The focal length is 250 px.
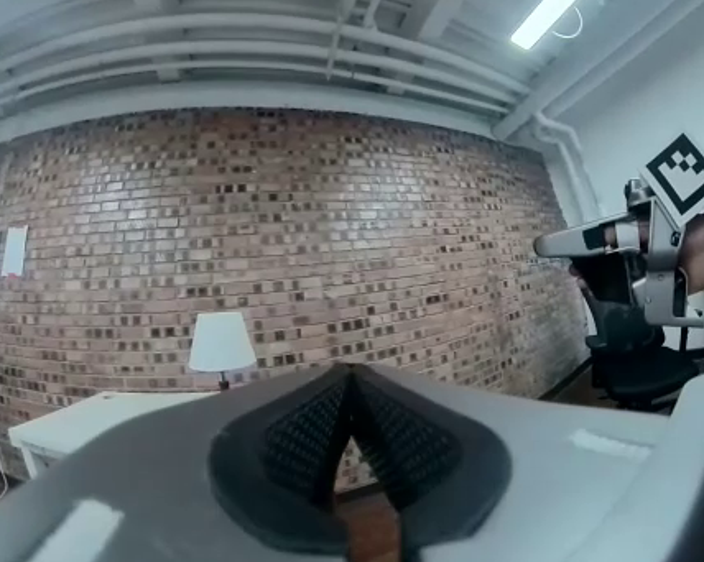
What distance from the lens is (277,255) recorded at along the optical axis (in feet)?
4.053

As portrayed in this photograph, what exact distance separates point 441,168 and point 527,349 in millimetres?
1536

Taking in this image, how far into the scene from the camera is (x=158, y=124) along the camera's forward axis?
108.5 centimetres

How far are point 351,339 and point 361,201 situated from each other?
792 mm

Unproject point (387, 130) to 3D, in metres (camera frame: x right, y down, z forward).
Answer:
(0.261, -1.073, 1.568)

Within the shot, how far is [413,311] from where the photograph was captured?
1.434 m

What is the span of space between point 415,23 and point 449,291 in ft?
6.073

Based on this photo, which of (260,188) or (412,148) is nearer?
(260,188)

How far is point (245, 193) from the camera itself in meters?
1.220

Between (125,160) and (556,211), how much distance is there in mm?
3661

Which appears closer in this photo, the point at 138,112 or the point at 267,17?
the point at 267,17

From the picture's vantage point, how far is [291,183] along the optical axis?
1.307 m

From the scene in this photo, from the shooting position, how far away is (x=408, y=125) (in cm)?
164.0

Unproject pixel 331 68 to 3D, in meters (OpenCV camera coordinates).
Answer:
(-0.124, -1.310, 1.196)

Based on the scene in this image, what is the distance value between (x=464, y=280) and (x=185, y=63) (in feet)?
7.294

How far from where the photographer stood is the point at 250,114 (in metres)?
1.276

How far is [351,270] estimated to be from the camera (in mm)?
1350

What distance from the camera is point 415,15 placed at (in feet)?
3.561

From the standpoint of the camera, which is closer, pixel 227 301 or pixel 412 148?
pixel 227 301

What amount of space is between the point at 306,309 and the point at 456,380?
101.6 cm

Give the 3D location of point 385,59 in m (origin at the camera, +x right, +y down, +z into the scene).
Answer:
(0.225, -1.387, 1.193)
